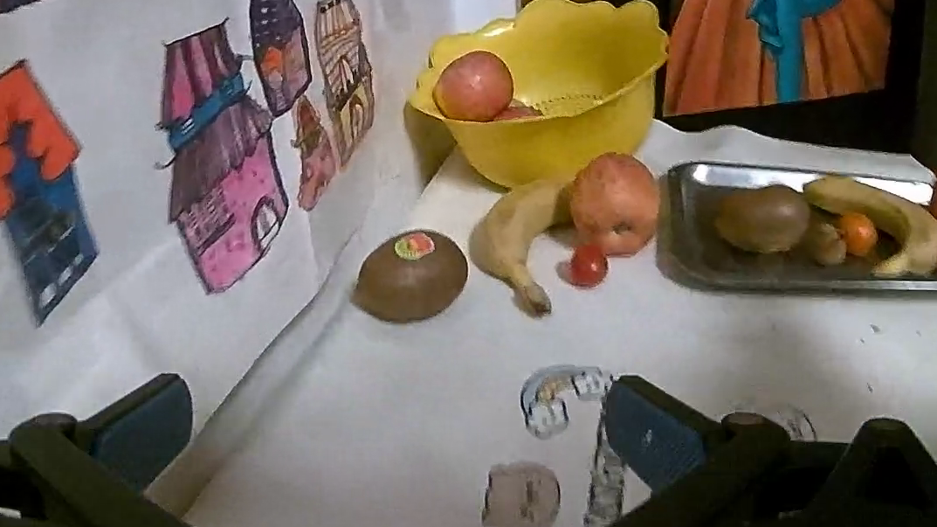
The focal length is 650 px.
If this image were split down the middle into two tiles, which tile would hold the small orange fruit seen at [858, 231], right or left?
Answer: right
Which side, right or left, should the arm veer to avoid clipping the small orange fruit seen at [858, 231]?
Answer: left
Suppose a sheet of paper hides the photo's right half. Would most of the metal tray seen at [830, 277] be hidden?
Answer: yes
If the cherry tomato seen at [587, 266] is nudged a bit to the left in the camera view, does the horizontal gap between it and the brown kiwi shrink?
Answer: yes
